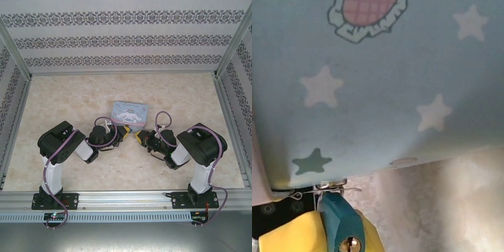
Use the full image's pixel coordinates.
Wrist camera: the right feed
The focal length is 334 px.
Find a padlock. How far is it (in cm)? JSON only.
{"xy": [343, 226], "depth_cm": 11.8}
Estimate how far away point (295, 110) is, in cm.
6.0
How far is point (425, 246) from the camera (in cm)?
19.1
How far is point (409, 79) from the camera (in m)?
0.064
